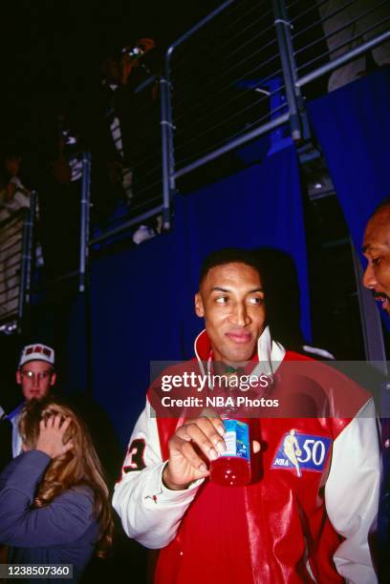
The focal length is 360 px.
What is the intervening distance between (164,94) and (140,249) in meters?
1.42

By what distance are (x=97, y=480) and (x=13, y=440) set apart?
1396 millimetres

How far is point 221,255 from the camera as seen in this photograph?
6.23 feet

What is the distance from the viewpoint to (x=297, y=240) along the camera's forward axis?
213cm

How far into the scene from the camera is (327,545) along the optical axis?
4.45 ft

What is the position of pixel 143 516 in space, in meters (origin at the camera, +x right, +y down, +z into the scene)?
(-0.19, 0.84, 1.34)

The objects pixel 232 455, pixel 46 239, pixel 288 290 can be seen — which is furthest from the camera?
pixel 46 239

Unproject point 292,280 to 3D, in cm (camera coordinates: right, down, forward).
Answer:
(56, -7, 209)

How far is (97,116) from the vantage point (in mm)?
3863

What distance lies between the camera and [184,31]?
3283mm

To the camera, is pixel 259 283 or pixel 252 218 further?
pixel 252 218

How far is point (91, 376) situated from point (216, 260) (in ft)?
7.23

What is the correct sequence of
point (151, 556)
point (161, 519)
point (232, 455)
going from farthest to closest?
point (151, 556) → point (161, 519) → point (232, 455)

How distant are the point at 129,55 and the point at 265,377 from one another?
3.77m

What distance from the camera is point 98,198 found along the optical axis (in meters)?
3.93

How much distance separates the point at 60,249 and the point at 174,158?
6.42 ft

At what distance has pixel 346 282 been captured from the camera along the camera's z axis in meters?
3.93

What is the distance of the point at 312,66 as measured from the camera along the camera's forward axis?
11.1 feet

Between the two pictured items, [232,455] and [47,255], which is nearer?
[232,455]

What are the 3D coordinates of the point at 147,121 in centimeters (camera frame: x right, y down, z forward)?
(-47, -171, 359)

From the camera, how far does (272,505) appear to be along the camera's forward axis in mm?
1289

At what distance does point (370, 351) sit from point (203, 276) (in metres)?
1.33

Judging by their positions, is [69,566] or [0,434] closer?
[69,566]
